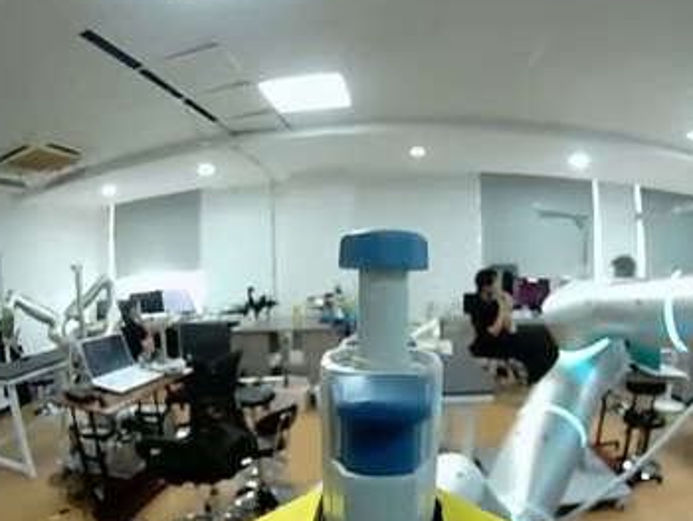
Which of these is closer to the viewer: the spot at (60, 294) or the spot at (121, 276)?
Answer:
the spot at (60, 294)
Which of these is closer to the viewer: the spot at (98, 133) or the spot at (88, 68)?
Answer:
the spot at (88, 68)
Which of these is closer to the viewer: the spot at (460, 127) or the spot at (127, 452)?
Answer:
the spot at (127, 452)
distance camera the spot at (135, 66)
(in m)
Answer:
2.21 m
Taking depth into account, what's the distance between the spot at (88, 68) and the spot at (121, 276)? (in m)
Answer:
4.30 m
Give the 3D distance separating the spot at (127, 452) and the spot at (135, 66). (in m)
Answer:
2.40 m
